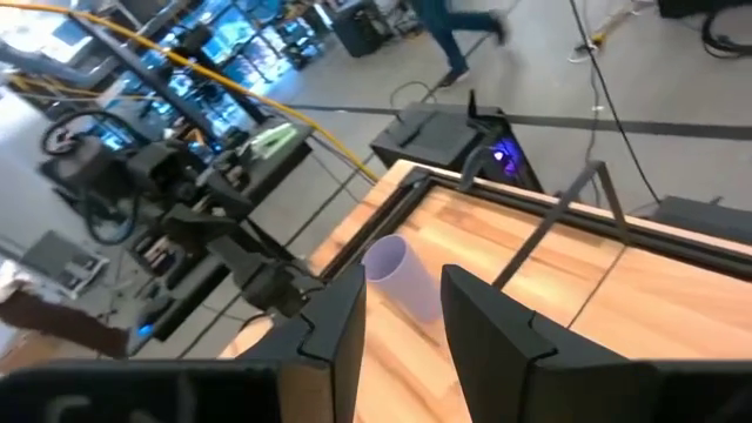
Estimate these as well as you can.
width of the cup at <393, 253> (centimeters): 6.0
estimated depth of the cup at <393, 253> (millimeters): 548
